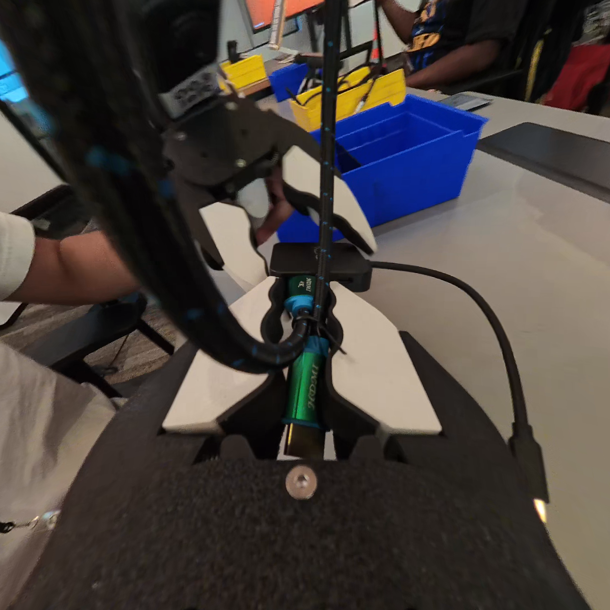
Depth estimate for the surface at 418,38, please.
approximately 101.1 cm
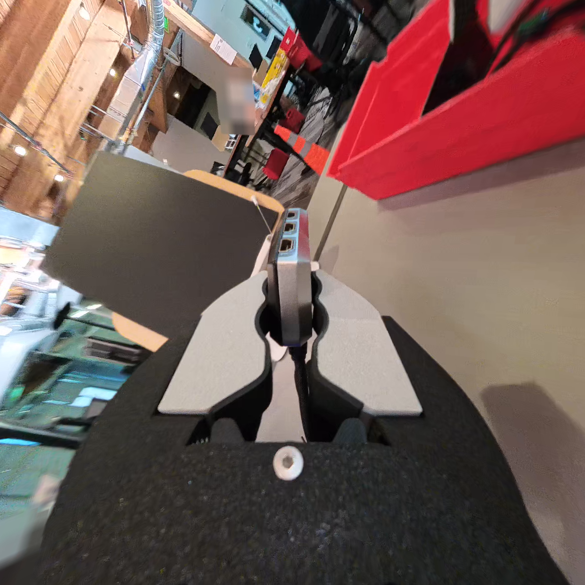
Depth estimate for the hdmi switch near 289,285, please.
approximately 9.4 cm
